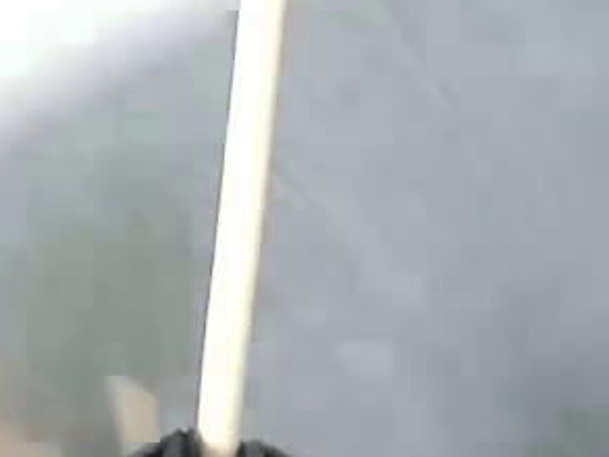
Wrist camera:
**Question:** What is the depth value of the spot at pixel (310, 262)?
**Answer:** Depth: 33.5 cm.

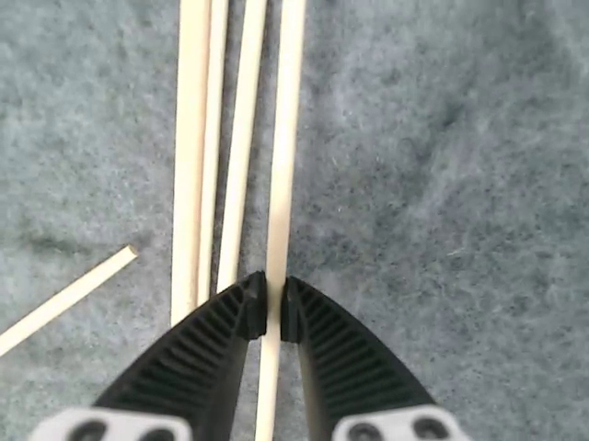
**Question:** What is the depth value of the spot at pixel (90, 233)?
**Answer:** Depth: 13.5 cm.

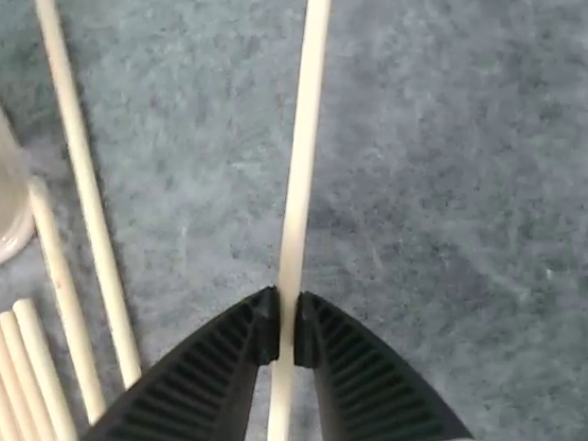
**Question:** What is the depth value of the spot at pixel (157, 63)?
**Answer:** Depth: 17.3 cm.

